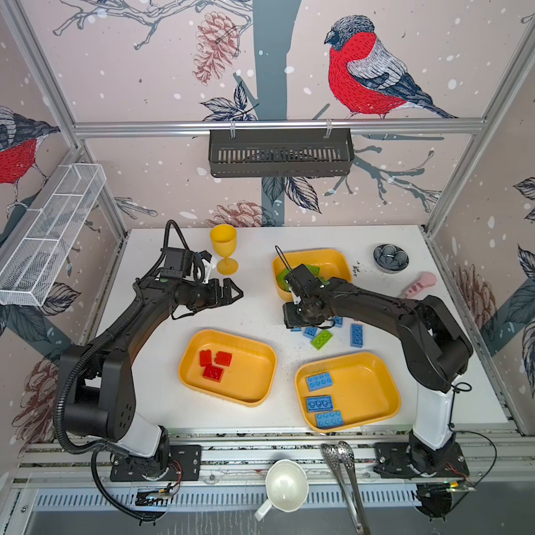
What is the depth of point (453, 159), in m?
1.075
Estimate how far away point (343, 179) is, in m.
1.149
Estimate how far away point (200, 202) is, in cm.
121.1
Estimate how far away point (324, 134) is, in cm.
95.8
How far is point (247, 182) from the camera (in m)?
1.152
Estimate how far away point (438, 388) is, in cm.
51.0
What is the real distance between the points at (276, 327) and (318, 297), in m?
0.311
